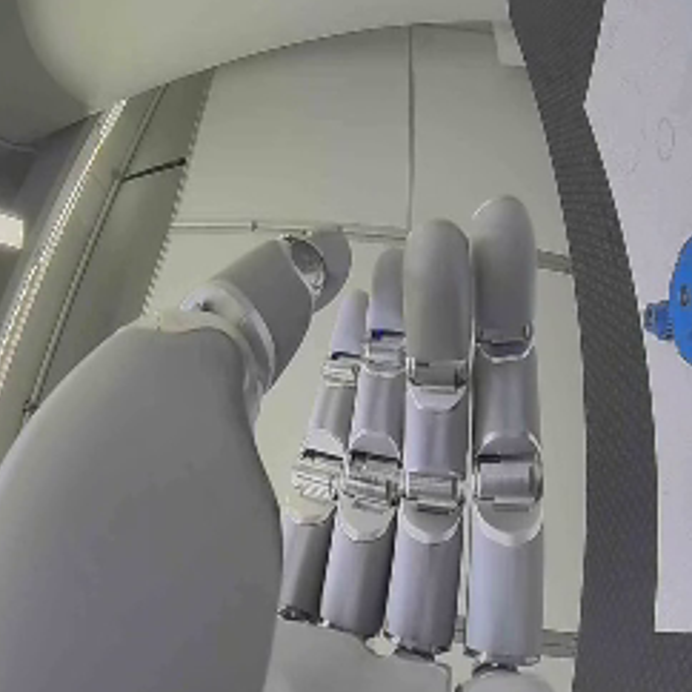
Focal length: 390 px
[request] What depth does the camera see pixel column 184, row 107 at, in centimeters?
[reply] The camera is 209.6 centimeters from pixel column 184, row 107.
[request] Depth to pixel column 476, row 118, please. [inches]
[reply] Estimated at 54.8 inches.
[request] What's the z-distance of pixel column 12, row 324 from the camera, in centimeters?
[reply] Roughly 126.1 centimeters from the viewpoint.
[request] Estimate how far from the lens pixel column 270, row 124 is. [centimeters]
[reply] Around 147.9 centimeters.
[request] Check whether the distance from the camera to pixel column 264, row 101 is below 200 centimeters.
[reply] Yes.
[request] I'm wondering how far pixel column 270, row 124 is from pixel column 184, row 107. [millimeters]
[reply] Roughly 1013 millimeters.
